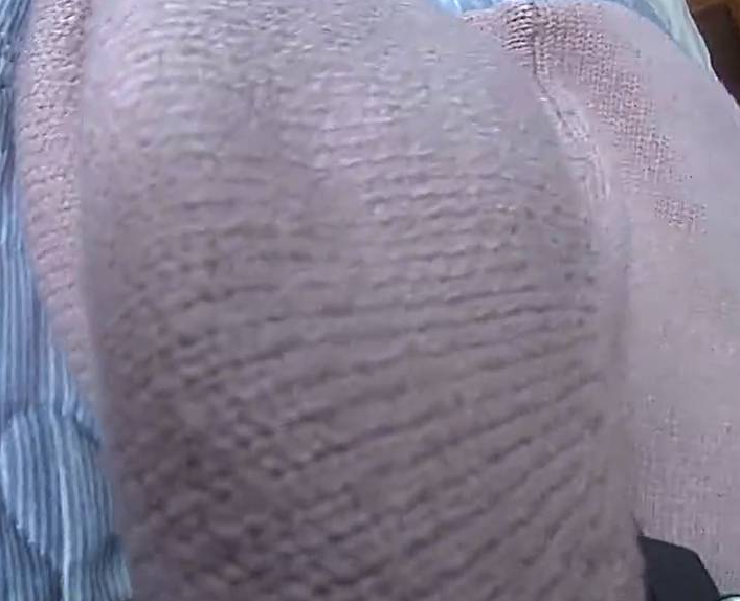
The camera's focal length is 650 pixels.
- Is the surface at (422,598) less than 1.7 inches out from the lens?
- no
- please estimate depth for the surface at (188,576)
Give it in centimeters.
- 6 centimeters
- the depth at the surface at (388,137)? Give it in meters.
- 0.08 meters
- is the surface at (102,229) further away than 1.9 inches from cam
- yes
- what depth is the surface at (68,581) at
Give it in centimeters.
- 8 centimeters
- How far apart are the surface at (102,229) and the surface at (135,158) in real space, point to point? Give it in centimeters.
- 1 centimeter
